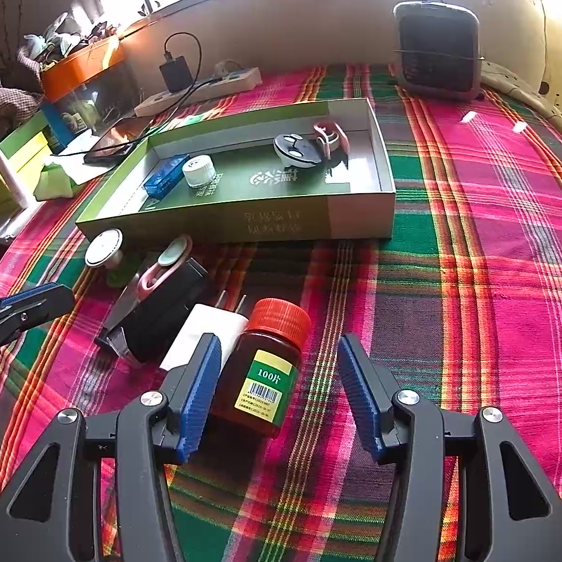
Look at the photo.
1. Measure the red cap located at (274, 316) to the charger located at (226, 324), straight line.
2.7 centimetres.
